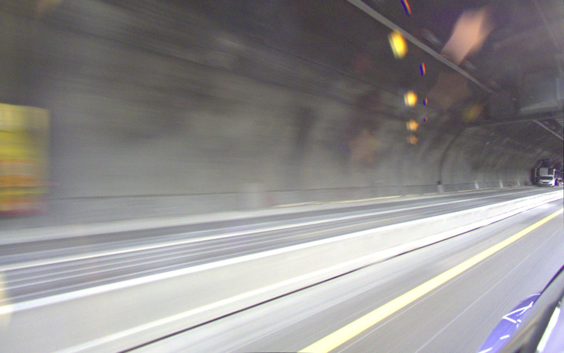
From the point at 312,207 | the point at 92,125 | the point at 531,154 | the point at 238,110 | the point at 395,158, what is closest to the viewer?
the point at 92,125

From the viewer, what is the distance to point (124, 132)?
30.1 ft

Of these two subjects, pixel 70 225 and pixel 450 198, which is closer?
pixel 70 225

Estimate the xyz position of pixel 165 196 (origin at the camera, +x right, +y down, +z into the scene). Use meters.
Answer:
(-3.92, 0.78, 10.14)

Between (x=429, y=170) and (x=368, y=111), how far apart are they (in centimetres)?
1135

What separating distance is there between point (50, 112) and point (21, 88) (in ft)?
2.57

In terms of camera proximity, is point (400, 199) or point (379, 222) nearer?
point (379, 222)

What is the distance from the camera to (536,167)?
50.9 metres

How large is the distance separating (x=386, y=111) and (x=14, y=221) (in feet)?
54.5

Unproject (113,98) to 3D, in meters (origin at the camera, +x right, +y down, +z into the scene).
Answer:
(-4.89, -2.13, 8.63)

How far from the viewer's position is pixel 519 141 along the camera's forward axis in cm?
3544

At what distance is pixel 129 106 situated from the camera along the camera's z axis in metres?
9.01

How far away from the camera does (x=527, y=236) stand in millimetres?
7143

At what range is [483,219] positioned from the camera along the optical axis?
8.64 meters

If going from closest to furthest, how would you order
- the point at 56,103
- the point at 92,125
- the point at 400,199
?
the point at 56,103
the point at 92,125
the point at 400,199

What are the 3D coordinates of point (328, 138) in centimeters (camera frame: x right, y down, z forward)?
(261, -173, 1522)

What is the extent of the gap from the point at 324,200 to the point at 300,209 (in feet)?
11.8

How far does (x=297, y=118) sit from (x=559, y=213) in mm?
11131

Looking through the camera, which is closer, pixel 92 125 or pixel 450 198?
pixel 92 125

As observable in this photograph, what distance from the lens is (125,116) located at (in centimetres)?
904

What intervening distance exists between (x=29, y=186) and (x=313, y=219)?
8.12 m

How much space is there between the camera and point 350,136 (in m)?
16.2

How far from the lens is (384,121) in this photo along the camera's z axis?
17.4 m
